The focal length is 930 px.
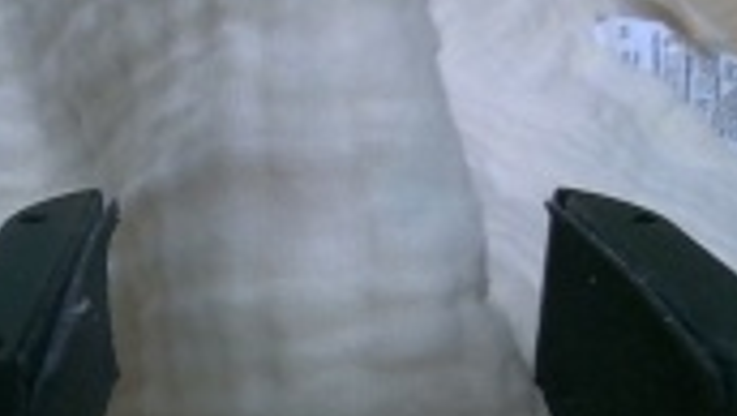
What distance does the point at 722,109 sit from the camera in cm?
22.7

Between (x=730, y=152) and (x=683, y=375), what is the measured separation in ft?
0.463

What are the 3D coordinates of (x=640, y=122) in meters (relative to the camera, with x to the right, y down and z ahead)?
(0.055, -0.018, 0.200)

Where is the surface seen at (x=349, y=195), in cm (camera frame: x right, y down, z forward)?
(-0.2, -0.1, 9.6)

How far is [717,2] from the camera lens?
25.6 cm

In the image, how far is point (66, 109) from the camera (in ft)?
0.375

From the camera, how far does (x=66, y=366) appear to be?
77mm

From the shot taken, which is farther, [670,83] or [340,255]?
[670,83]

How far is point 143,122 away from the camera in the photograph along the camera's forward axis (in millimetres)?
103

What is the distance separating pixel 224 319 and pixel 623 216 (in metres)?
0.041

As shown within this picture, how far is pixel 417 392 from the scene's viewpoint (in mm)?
97

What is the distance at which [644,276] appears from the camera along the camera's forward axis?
8.5 centimetres

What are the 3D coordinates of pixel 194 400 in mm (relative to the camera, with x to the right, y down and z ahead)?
(-18, 20, 95)

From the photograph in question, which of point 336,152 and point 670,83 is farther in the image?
point 670,83

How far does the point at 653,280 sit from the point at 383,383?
0.028 m

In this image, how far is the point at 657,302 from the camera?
0.082 m

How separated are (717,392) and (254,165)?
0.152ft

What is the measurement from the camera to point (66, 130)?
0.374 ft

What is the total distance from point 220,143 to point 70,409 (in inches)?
1.22
